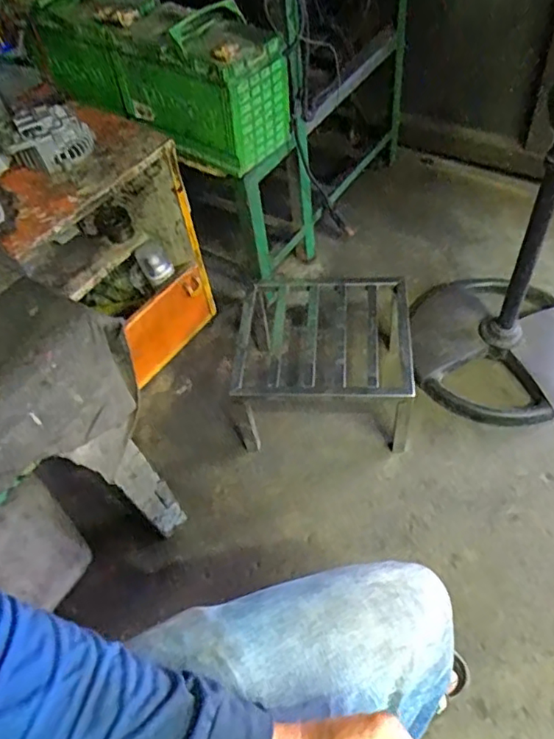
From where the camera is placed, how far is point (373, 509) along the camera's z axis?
3.606 feet

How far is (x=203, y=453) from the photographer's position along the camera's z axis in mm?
1186

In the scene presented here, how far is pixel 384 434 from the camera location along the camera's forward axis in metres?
1.189

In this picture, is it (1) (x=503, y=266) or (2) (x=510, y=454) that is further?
(1) (x=503, y=266)

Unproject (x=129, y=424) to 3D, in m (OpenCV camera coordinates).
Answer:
(-0.219, 0.082, 0.854)

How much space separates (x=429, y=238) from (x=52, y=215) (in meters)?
0.957

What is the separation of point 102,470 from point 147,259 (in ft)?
2.029

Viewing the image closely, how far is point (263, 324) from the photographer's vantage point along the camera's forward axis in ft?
4.366

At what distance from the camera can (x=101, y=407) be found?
0.762 meters

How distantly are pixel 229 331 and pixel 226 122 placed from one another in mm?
486

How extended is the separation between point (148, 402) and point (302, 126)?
0.699 metres

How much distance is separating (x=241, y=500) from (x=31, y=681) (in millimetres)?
800

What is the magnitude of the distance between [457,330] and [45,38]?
41.81 inches

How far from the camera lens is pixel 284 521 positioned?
1.101 metres

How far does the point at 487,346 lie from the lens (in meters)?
1.252

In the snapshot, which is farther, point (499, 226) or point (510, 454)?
point (499, 226)

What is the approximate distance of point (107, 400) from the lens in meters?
0.777

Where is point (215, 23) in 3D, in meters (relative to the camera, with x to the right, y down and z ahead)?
(-0.112, -0.640, 1.080)

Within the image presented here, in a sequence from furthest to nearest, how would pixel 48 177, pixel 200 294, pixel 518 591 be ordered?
1. pixel 200 294
2. pixel 48 177
3. pixel 518 591

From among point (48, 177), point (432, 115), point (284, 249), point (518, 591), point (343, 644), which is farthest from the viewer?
point (432, 115)

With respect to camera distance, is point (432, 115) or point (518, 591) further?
point (432, 115)

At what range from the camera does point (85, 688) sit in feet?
1.122

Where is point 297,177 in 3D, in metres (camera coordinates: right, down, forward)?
(0.050, -0.449, 1.348)
